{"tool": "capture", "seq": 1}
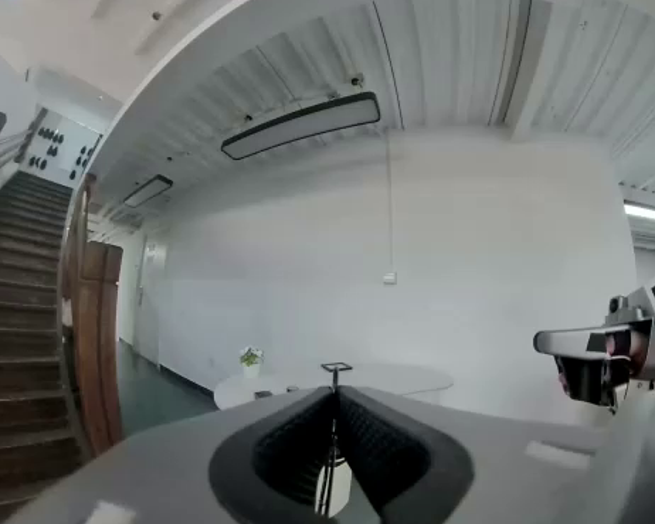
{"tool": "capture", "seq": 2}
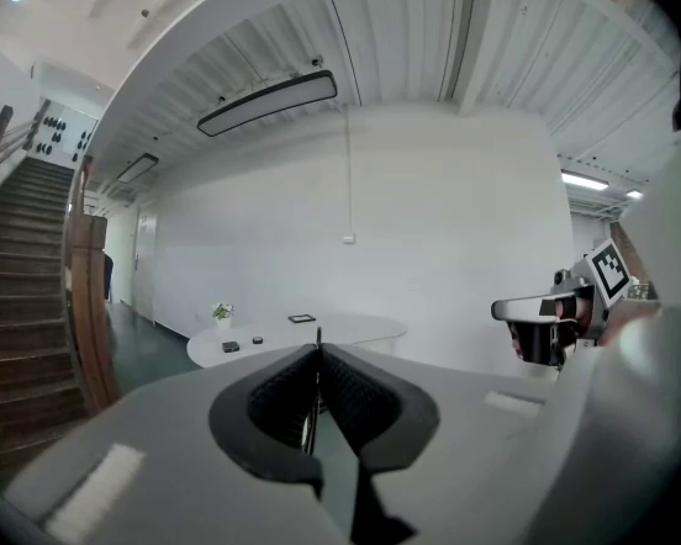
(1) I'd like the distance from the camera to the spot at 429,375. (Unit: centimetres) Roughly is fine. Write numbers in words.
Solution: six centimetres
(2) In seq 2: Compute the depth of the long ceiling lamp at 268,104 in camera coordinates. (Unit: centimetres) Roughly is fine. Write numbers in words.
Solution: ninety-four centimetres
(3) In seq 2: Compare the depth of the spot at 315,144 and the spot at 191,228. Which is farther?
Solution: the spot at 191,228
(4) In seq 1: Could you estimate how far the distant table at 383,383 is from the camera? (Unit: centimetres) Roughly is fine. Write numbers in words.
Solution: ninety-four centimetres
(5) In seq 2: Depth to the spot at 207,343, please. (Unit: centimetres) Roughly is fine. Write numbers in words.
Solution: sixty-nine centimetres
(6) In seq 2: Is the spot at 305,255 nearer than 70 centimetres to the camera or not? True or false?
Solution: false
